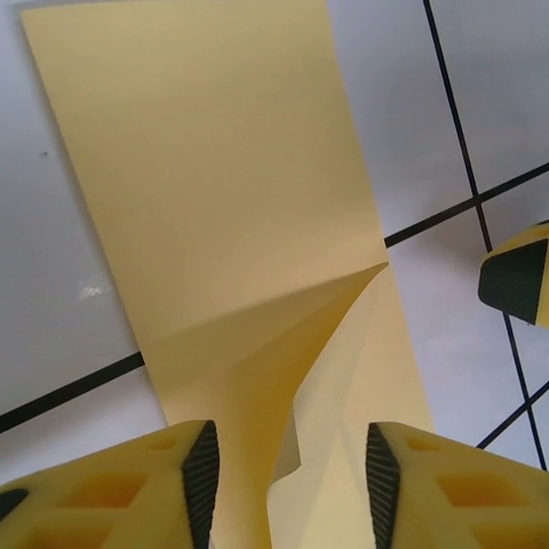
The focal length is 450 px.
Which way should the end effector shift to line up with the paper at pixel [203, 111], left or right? Left.
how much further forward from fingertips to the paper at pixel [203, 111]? 7 cm.
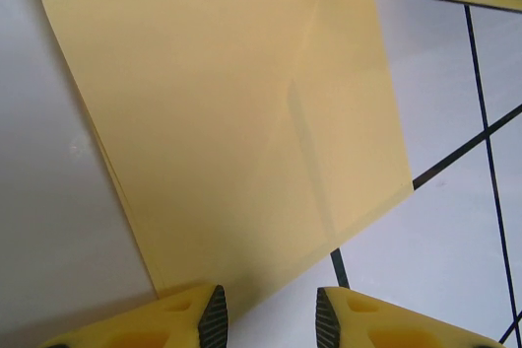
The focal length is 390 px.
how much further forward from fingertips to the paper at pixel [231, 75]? 3 cm.
